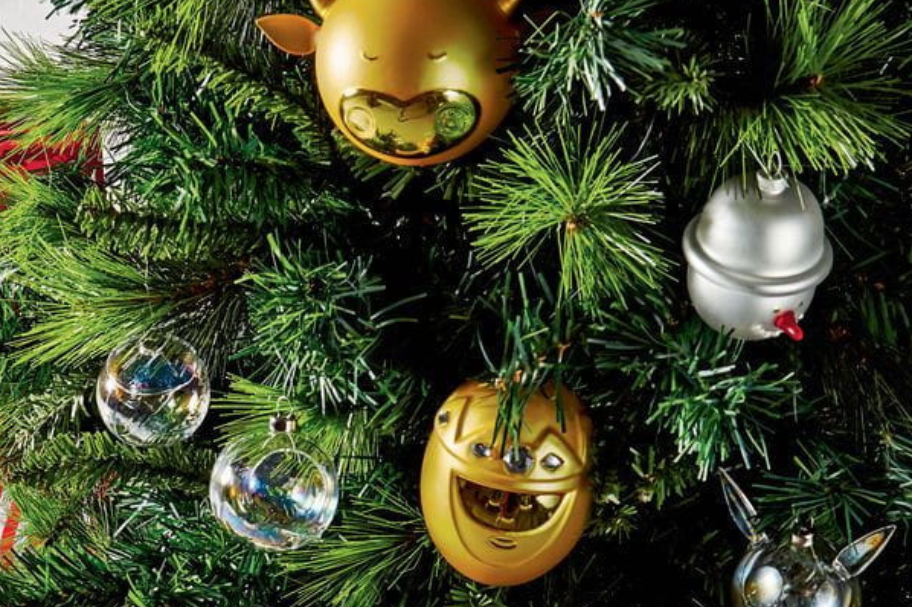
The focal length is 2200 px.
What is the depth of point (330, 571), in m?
0.94
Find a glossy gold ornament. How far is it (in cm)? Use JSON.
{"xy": [409, 55], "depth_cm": 78.8}
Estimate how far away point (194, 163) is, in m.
0.86
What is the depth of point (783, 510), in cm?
85.6
